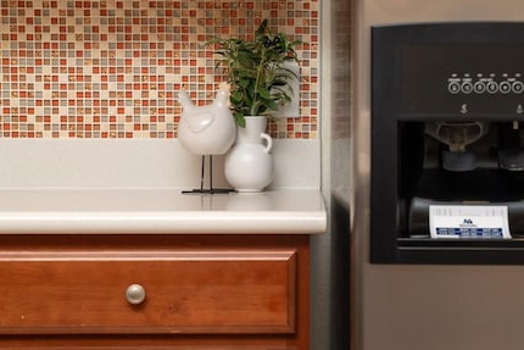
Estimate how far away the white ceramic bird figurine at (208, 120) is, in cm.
178.3
